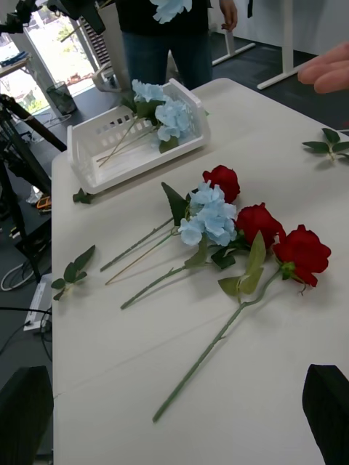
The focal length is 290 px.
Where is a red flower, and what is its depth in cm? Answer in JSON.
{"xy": [249, 220], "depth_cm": 47.7}
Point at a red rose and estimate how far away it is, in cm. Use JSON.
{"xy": [302, 252], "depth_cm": 39.2}
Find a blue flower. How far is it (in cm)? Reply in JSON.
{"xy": [142, 92], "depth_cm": 77.9}
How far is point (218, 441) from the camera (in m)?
0.34
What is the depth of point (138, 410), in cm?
38.4
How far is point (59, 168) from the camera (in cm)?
99.4
